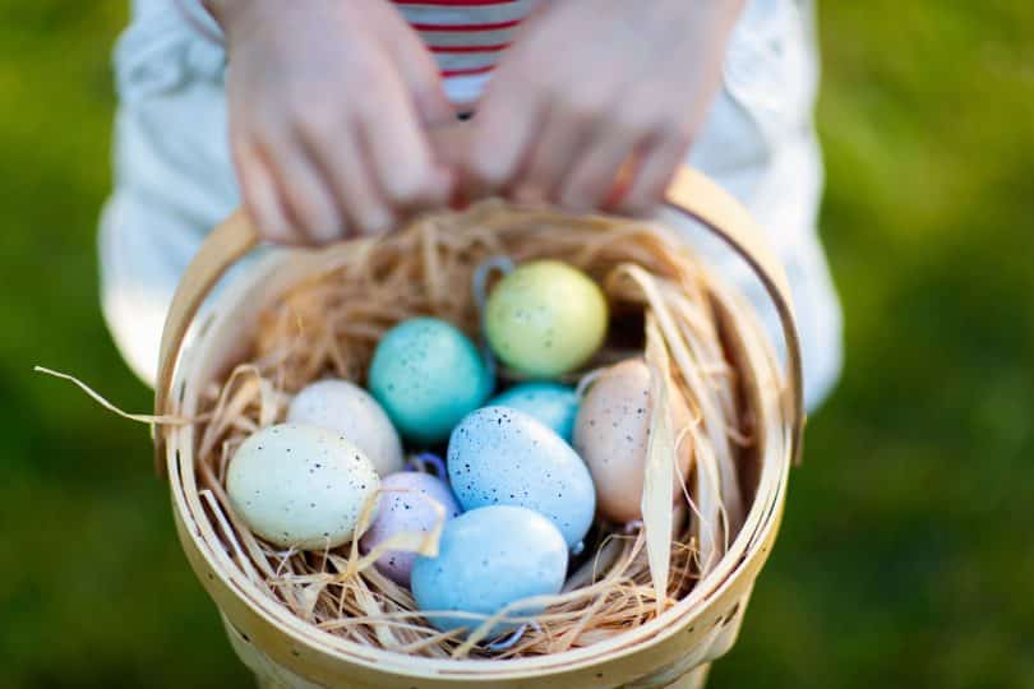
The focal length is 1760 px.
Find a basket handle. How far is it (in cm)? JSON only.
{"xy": [681, 198], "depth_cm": 52.7}
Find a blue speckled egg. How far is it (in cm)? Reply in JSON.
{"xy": [490, 567], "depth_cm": 53.9}
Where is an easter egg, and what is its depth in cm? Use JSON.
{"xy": [623, 437], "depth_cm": 58.6}
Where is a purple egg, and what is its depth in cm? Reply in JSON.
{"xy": [406, 517], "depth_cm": 57.4}
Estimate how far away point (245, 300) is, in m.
0.61
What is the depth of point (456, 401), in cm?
62.2
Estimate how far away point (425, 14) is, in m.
0.61
